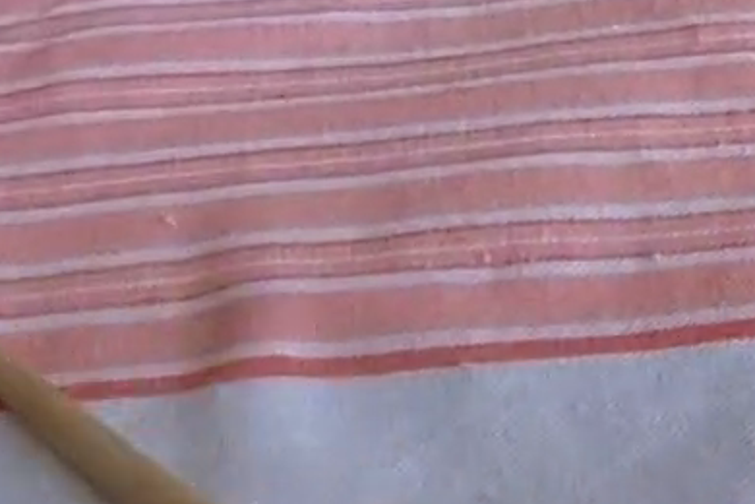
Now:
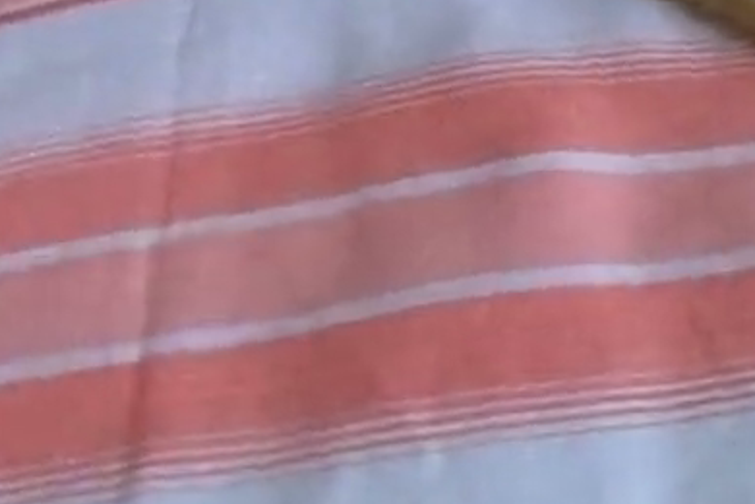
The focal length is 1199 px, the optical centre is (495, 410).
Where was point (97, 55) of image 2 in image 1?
out of view
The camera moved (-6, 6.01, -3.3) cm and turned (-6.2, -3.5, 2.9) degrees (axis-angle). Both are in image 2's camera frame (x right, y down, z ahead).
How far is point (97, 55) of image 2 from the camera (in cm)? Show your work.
Match in image 1: out of view, so can't triangulate
Depth by eye ≈ 16.5 cm
